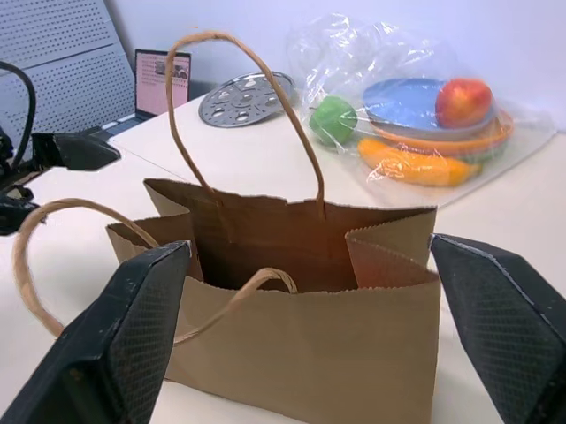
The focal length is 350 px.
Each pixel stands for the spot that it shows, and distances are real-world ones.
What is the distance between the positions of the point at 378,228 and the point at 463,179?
0.307m

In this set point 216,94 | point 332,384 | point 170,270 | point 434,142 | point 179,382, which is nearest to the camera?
point 170,270

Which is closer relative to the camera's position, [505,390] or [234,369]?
[505,390]

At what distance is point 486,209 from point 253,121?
41.8 centimetres

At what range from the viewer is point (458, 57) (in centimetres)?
55.1

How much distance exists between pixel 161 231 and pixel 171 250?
0.126m

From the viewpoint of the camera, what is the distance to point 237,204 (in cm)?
25.3

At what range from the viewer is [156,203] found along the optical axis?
28.2cm

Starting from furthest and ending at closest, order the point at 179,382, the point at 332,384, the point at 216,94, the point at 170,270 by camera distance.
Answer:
1. the point at 216,94
2. the point at 179,382
3. the point at 332,384
4. the point at 170,270

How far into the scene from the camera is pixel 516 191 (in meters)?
0.419

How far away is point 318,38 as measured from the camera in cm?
54.7

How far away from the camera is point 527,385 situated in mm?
63

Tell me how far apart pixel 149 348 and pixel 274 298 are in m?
0.102

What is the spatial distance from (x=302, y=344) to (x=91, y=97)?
1.152 m

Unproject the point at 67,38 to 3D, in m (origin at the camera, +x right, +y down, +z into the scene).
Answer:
(-0.602, -0.499, 0.987)

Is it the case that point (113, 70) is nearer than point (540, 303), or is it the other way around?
point (540, 303)

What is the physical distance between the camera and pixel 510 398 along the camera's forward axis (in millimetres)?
68

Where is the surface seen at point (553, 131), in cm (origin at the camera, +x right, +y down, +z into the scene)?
(40.2, -11.9, 50.5)

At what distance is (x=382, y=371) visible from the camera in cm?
17.8

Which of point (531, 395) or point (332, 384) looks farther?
point (332, 384)

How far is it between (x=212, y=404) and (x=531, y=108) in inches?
22.94

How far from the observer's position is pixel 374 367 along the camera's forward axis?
0.583ft

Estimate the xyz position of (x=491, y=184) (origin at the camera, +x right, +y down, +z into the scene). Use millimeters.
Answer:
(268, -36, 436)
